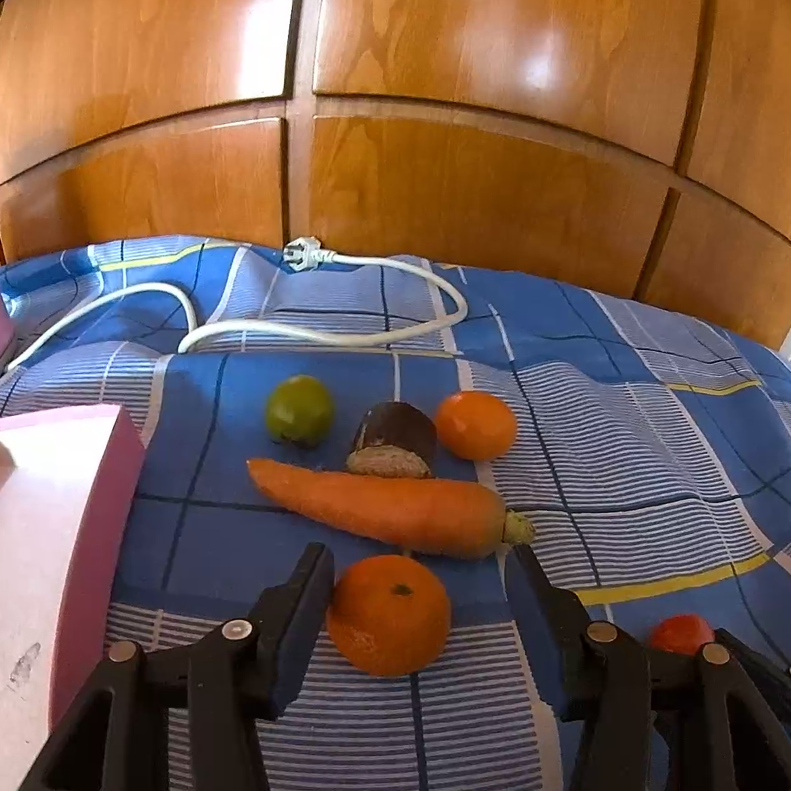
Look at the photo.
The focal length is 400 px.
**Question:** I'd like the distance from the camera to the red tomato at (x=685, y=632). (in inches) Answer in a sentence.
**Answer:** The camera is separated from the red tomato at (x=685, y=632) by 4.7 inches.

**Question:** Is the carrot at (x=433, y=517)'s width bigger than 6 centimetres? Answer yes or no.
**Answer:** no

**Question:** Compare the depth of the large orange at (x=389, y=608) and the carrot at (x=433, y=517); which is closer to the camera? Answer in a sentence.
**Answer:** The nearer to the camera, of the large orange at (x=389, y=608) and the carrot at (x=433, y=517), is the large orange.

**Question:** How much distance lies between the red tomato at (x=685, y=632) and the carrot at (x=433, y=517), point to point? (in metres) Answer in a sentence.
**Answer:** As the crow flies, the red tomato at (x=685, y=632) to the carrot at (x=433, y=517) is 0.112 metres.

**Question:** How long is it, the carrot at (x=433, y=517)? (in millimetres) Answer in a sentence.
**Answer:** The estimate for the length of the carrot at (x=433, y=517) is 105 millimetres.

